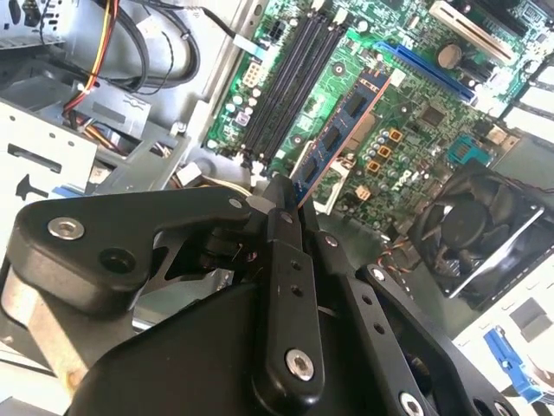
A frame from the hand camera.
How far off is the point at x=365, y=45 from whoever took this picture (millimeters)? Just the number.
298
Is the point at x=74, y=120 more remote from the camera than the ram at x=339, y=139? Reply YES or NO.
YES.
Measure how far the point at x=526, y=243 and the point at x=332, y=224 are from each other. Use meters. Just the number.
0.176
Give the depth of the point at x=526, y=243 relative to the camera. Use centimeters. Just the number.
23.7
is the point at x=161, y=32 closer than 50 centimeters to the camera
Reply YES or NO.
YES.
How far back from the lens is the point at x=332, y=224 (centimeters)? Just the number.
37.2
